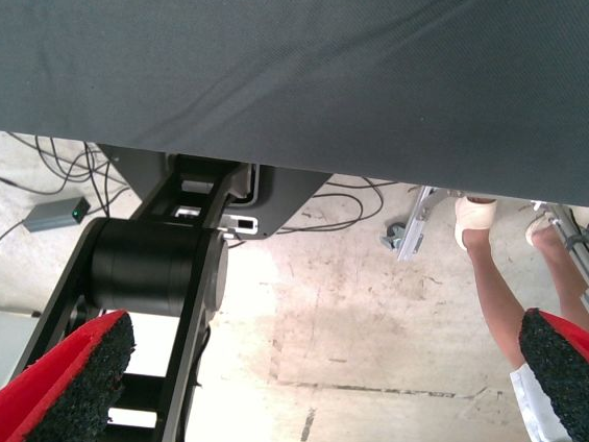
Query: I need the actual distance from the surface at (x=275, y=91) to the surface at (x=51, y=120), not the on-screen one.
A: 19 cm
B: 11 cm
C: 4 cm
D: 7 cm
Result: B
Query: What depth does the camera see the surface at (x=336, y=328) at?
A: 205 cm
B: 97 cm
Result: A
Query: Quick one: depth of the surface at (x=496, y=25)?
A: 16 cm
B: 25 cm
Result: A
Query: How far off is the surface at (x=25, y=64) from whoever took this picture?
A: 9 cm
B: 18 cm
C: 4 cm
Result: B
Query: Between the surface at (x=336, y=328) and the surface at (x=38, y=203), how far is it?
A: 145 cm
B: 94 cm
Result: A
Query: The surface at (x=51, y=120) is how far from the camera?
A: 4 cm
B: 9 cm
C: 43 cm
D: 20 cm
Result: D
